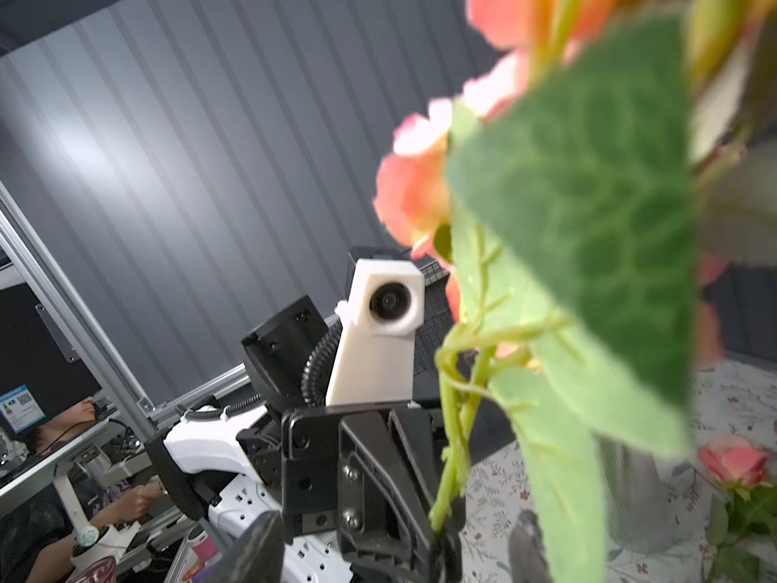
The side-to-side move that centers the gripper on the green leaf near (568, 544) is 2.9 cm right.
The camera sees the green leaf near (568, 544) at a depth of 6.0 cm.
